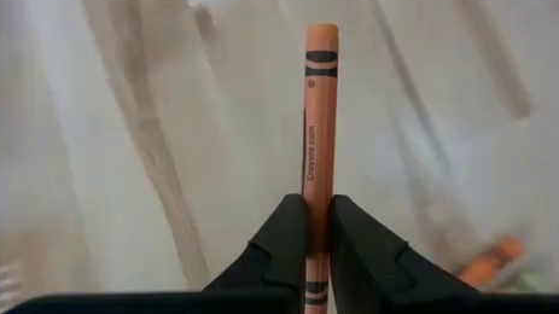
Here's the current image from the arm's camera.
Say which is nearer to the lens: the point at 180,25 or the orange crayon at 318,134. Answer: orange crayon at 318,134
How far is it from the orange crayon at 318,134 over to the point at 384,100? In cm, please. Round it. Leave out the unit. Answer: 9
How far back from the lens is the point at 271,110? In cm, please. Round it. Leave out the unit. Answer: 19
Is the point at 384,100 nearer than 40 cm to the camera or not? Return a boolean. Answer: True
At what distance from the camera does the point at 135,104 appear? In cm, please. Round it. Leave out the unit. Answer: 20
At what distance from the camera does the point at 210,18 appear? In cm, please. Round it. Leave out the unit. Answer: 20
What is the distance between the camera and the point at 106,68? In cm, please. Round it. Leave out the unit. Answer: 21
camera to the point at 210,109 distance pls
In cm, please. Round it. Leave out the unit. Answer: 19
